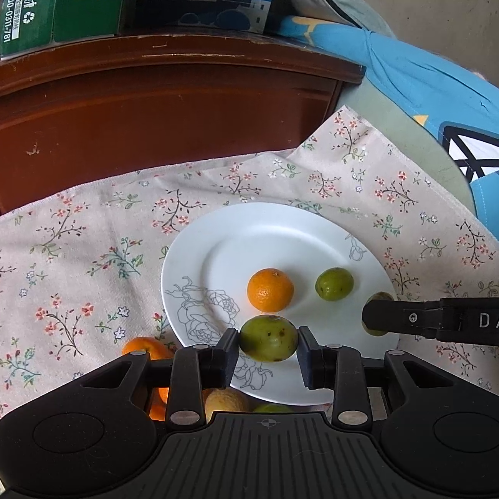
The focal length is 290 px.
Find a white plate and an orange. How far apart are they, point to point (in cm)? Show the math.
White plate: pixel (212, 260), depth ~ 24.0 cm
Orange: pixel (270, 286), depth ~ 20.8 cm
Gap in the image plane ~ 5.3 cm
Depth gap = 24.0 - 20.8 = 3.2 cm
Total distance = sqrt(gap in the image plane**2 + depth gap**2) = sqrt(5.3**2 + 3.2**2) = 6.2 cm
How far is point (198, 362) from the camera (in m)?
0.09
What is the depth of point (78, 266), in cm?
20.7
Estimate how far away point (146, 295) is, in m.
0.21
